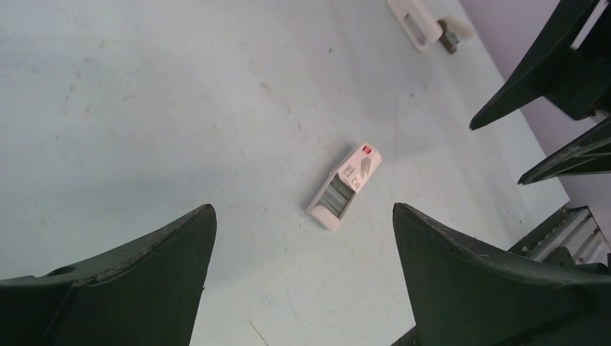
Input: How much reach is still needed along the approach axis to get level with the small white printed cardboard box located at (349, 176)?
A: 5.2cm
B: 10.4cm
C: 2.6cm
Output: B
Input: Give me the side offset to the small white printed cardboard box, measured from the fingertips.
A: 4.2cm to the left
B: 4.2cm to the right
Output: B
